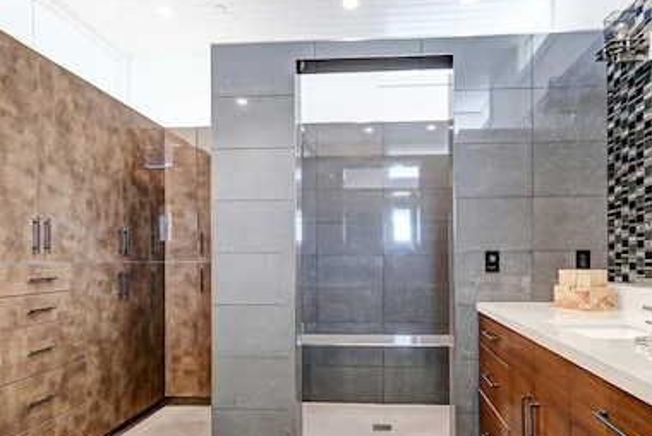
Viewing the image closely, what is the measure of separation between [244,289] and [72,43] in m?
2.63

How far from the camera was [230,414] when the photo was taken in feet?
9.46

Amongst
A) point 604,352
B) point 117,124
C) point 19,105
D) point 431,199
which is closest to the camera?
point 604,352

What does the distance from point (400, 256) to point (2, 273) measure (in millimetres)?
2840

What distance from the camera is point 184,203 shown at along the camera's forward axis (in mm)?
4081

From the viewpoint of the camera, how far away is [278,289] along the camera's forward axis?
2927 mm

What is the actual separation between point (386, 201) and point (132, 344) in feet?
7.59

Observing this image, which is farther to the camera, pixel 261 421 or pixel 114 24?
pixel 114 24

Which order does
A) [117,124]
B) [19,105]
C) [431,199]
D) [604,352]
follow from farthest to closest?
1. [431,199]
2. [117,124]
3. [19,105]
4. [604,352]

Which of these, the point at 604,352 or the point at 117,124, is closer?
the point at 604,352

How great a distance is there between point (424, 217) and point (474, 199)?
1351 millimetres

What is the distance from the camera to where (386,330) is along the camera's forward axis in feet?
13.7

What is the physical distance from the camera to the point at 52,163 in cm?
283

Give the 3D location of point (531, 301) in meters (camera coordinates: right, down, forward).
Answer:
(1.19, 0.49, 2.75)

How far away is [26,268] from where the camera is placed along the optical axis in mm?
2587

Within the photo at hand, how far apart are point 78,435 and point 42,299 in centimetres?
87

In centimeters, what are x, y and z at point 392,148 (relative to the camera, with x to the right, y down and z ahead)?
(57, -58, 426)

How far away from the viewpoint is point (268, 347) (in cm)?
290

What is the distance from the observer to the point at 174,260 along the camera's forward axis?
13.4 feet

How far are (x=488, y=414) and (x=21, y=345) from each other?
2.42 metres

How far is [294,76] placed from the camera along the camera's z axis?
9.90ft

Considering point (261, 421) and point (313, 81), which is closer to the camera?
point (261, 421)

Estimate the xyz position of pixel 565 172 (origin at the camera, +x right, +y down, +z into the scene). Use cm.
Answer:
(136, -25, 277)
